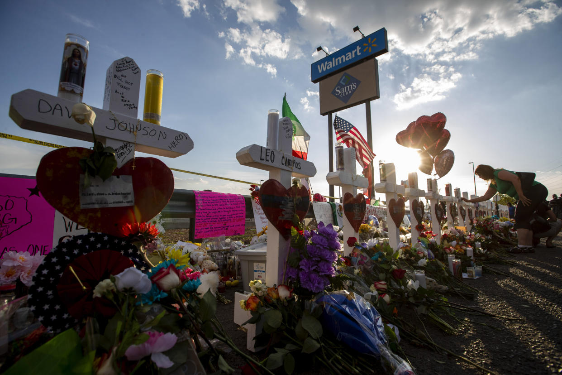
The depth at the yellow candle at column 153, row 97 is 94 cm.
Measured across, the yellow candle at column 153, row 97 comes to 6 cm.
